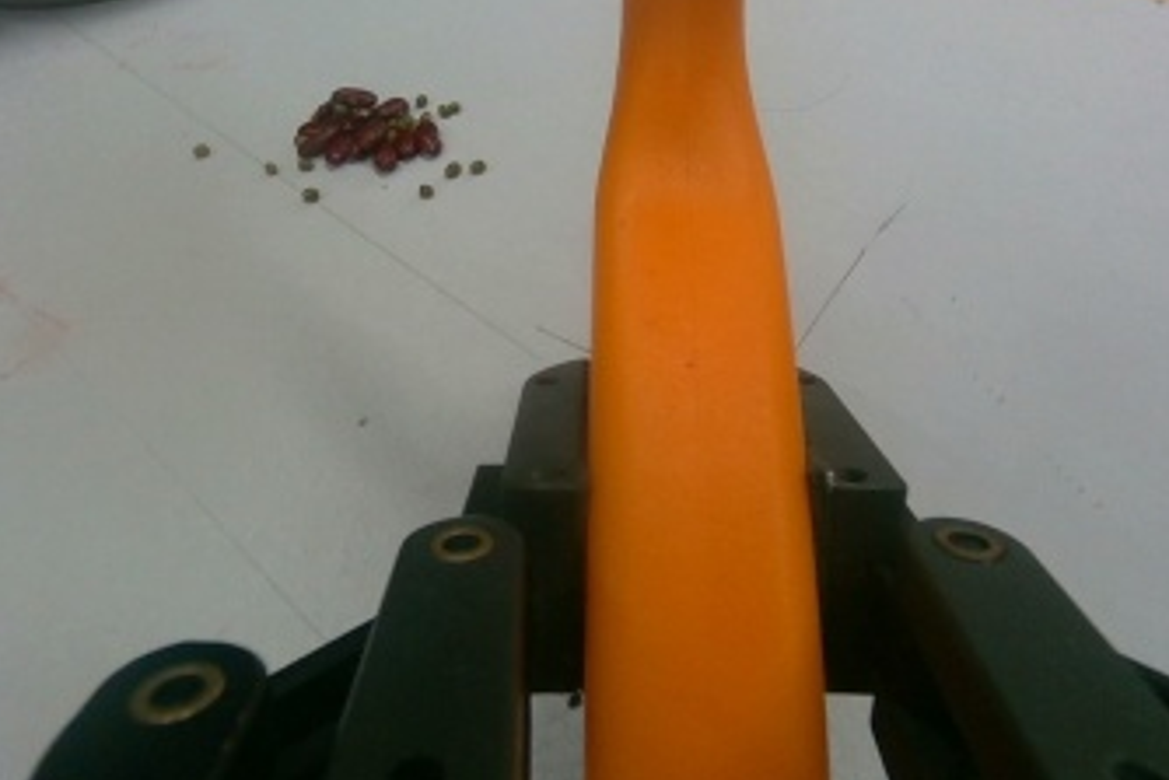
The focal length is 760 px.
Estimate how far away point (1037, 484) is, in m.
0.194
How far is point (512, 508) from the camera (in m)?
0.079
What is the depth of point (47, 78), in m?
0.313
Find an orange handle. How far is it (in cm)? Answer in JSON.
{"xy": [701, 589], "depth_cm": 7.5}
